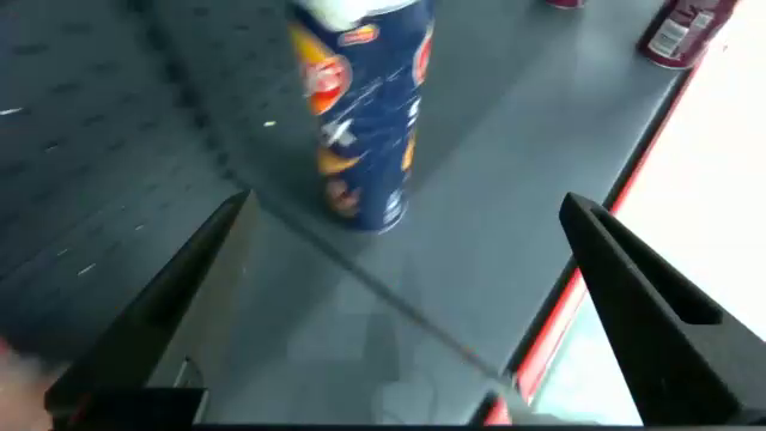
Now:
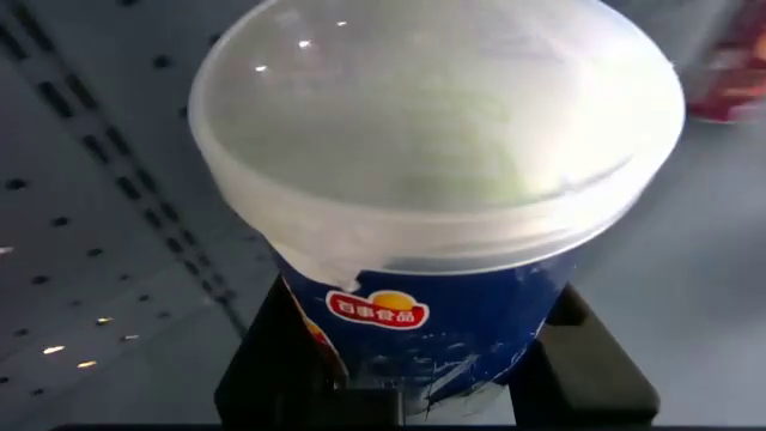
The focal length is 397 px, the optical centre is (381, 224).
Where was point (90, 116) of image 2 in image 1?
[136, 20]
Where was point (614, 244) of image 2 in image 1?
[503, 100]
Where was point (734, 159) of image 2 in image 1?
[580, 34]
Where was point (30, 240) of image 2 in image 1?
[104, 120]
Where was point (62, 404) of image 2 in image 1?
[133, 257]
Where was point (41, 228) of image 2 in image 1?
[110, 110]
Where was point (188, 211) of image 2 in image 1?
[199, 100]
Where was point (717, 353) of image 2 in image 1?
[566, 153]
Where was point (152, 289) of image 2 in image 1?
[181, 165]
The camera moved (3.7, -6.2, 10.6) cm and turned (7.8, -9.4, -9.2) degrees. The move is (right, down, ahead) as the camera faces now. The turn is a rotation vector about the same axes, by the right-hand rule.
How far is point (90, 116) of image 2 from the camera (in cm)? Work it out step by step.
In image 1: (136, 20)
Lens distortion: small
With the camera's turn undone = (136, 20) rotated by (-7.8, 9.4, 9.2) degrees = (255, 70)
Disparity in x = 255 − 90 = 165 px
Pixels from centre = 255 − 381 = -126 px
Depth = (focal length × move right − pixels from centre × move ahead) ÷ disparity = (397 × 3.7 − (-126) × 10.6) ÷ 165 = (1468.9 − (-1335.6)) ÷ 165 = 2804.5 ÷ 165 = 17.0 cm
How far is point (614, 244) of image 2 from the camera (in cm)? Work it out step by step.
In image 1: (503, 100)
Lens distortion: small
With the camera's turn undone = (503, 100) rotated by (-7.8, 9.4, 9.2) degrees = (589, 178)
Disparity in y = 178 − 244 = -66 px
Pixels from centre = 178 − 224 = -46 px
Depth = (focal length × move down − pixels from centre × move ahead) ÷ disparity = (397 × (-6.2) − (-46) × 10.6) ÷ (-66) = (-2461.4 − (-487.6)) ÷ (-66) = -1973.8 ÷ (-66) = 29.9 cm
